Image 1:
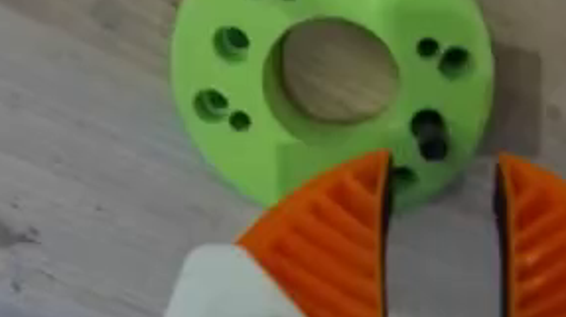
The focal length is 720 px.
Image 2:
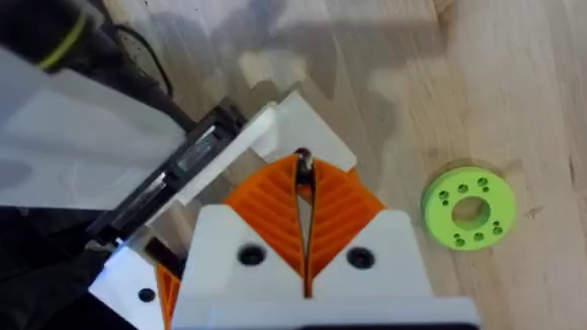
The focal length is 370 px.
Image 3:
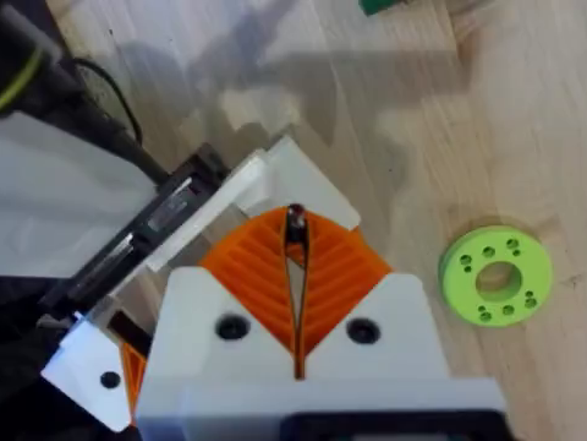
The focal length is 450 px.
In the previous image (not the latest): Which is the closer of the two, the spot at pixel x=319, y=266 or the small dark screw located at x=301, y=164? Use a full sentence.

Of the spot at pixel x=319, y=266 and the small dark screw located at x=301, y=164, the one in front from the camera's view is the spot at pixel x=319, y=266.

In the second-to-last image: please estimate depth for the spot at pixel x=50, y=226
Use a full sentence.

The image puts the spot at pixel x=50, y=226 at a depth of 142.2 centimeters.

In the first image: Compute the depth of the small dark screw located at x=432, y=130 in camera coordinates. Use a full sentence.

The distance between the lens and the small dark screw located at x=432, y=130 is 19.7 centimeters.

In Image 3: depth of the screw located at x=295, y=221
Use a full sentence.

The screw located at x=295, y=221 is at a depth of 18.4 centimeters.

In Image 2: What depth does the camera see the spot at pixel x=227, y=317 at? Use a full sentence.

The image puts the spot at pixel x=227, y=317 at a depth of 11.4 centimeters.

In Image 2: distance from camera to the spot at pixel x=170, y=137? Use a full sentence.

Relative to the camera, the spot at pixel x=170, y=137 sits at a depth of 18.8 centimeters.

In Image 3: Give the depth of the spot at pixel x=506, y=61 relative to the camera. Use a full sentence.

The depth of the spot at pixel x=506, y=61 is 34.1 centimeters.

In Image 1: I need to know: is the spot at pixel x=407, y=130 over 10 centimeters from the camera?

yes

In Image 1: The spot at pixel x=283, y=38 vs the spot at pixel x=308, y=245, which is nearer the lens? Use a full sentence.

Of the spot at pixel x=283, y=38 and the spot at pixel x=308, y=245, nearest the camera position is the spot at pixel x=308, y=245.

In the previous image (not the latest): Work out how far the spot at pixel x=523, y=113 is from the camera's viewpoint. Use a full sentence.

The estimated depth of the spot at pixel x=523, y=113 from the camera is 35.6 centimeters.

